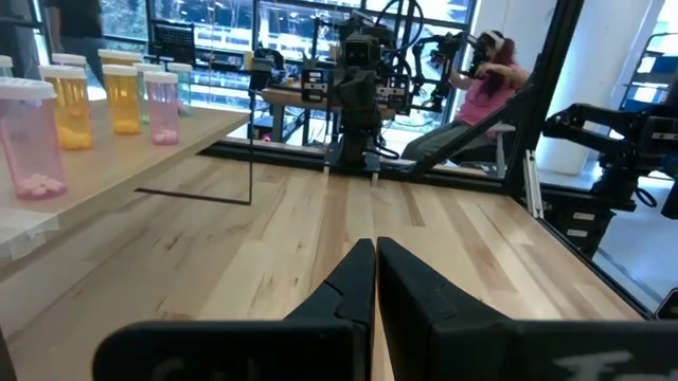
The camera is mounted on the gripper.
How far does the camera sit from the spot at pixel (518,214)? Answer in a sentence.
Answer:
I'd say 67.5 cm.
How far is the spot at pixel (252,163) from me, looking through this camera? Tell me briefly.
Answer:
About 75.4 cm.
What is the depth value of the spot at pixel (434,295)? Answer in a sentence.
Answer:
The spot at pixel (434,295) sits about 6.7 cm away.
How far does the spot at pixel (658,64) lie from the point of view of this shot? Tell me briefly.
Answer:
Looks like 355.3 cm.
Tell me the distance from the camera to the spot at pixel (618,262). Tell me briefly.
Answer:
238.2 cm from the camera.
